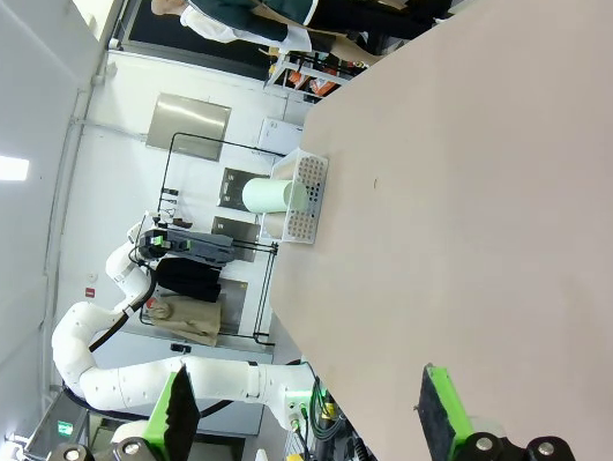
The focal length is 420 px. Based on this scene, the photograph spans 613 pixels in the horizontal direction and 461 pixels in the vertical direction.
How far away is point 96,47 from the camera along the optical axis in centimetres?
348.2

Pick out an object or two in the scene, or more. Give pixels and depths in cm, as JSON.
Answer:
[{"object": "basket", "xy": [313, 198], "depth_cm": 92.3}]

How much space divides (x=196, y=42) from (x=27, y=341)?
135.45 inches

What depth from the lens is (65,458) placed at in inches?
3.52

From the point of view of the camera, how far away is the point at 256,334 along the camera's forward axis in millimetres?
4370

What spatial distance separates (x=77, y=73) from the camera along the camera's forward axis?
10.553ft

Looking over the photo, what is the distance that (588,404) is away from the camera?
230 millimetres

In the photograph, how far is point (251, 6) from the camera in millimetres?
1818

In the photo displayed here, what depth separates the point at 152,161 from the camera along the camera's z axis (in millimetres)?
3945

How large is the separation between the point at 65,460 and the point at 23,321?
3873mm

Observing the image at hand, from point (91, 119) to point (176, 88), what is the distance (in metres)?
0.920

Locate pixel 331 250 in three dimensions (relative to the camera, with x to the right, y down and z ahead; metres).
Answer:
(0.048, 0.037, 0.797)

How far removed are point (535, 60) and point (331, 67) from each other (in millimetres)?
2902

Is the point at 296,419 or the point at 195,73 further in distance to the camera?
the point at 195,73

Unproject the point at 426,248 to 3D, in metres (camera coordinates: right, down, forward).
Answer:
(0.144, 0.021, 0.489)

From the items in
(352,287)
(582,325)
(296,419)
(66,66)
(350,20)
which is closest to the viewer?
(582,325)

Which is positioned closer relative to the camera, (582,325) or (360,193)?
(582,325)

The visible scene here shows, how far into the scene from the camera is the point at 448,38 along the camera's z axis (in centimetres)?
50.7
